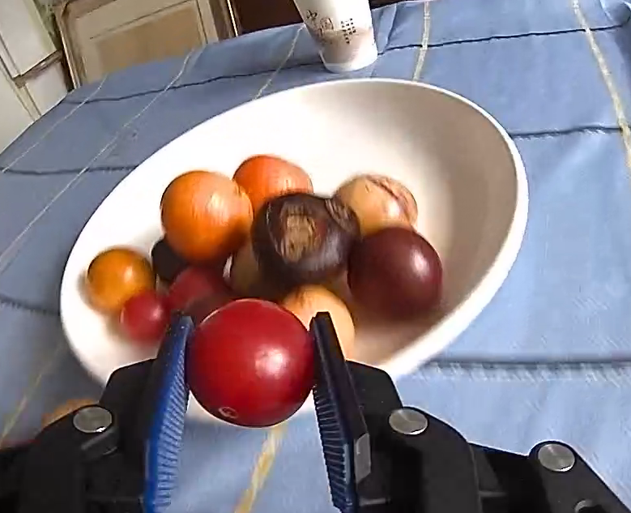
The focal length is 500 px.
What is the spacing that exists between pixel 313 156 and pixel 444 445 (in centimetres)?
27.5

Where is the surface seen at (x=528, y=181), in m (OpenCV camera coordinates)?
(0.122, -0.039, 0.264)

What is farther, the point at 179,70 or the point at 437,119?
the point at 179,70

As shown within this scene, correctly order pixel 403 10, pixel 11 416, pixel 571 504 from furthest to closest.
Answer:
1. pixel 403 10
2. pixel 11 416
3. pixel 571 504

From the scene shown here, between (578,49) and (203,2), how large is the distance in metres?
1.13

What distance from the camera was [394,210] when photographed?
22.2 cm

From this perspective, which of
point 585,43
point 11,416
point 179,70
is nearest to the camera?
point 11,416

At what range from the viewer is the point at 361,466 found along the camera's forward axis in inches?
3.10

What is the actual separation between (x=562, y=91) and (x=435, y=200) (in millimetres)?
148

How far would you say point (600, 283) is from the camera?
0.20 m

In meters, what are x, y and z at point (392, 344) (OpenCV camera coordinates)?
(0.032, 0.036, 0.202)

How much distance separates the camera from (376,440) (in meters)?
0.09

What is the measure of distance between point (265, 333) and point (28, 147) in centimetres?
59.9

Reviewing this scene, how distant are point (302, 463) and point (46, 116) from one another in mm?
649

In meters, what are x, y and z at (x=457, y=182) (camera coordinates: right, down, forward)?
(0.079, -0.039, 0.266)

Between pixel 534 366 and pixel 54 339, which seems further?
pixel 54 339

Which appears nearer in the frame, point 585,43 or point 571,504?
point 571,504

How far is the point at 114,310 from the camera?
0.810ft

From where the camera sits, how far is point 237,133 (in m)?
0.35

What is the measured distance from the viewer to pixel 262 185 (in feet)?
0.81

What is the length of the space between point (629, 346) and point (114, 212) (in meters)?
0.30

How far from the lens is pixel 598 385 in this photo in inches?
6.72

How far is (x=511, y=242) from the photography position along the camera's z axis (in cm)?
19.1
